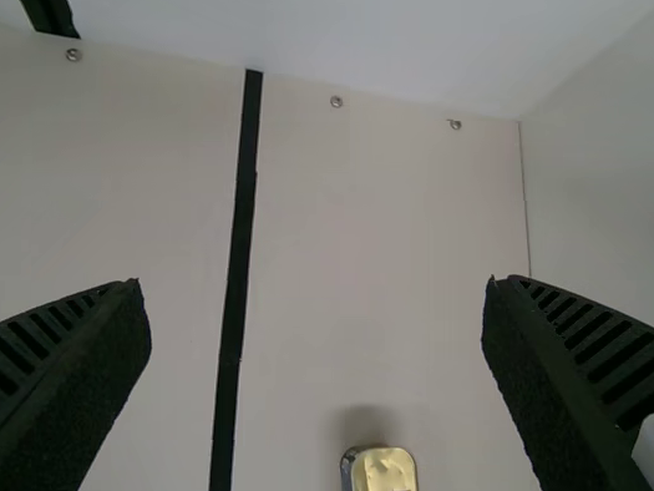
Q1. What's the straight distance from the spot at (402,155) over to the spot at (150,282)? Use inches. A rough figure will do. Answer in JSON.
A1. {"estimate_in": 11}

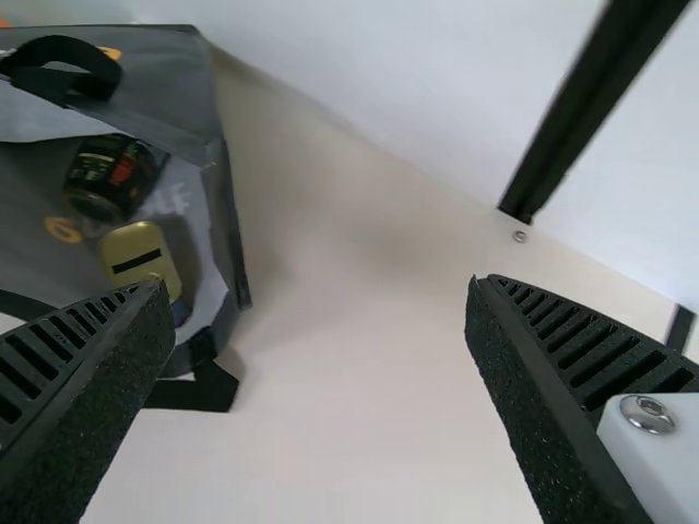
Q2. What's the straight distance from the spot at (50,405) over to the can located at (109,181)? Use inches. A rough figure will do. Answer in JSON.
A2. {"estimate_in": 16}

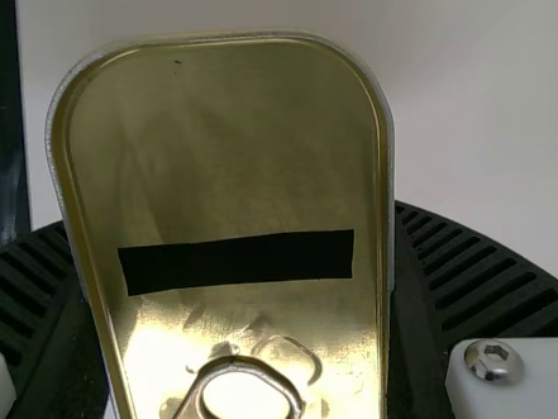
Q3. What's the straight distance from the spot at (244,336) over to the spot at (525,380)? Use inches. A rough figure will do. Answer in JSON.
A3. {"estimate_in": 2}

